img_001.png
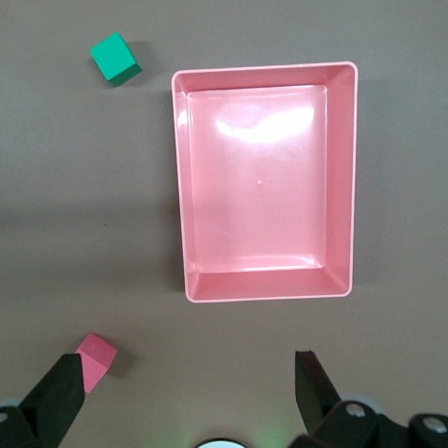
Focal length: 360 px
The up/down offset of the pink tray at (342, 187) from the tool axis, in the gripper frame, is 72 mm up.
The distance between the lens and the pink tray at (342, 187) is 528 mm.
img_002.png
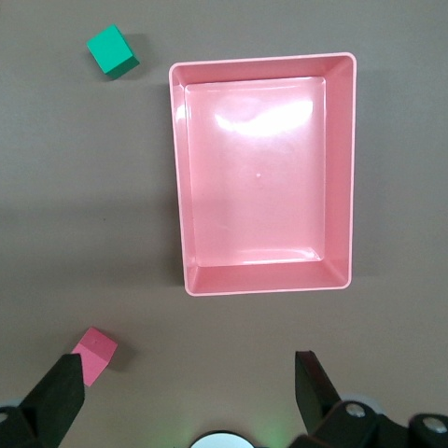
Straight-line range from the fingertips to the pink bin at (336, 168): 447 mm.
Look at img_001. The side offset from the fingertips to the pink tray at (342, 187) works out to 204 mm right.
